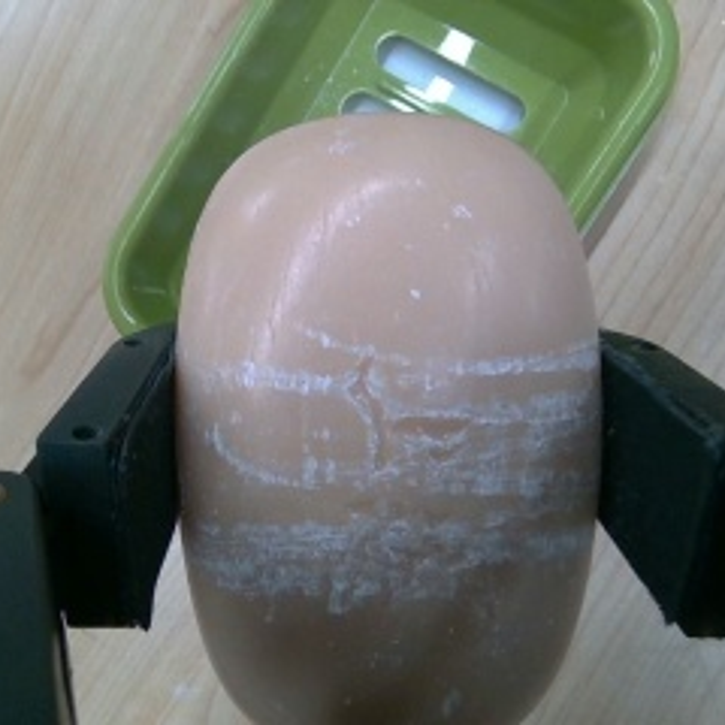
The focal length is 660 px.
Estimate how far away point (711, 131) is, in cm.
16.6
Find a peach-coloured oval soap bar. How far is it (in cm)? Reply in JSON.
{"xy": [388, 342], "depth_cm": 6.7}
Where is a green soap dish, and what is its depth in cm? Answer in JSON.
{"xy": [551, 67], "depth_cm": 15.8}
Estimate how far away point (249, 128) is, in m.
0.163
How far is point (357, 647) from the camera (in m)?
0.073
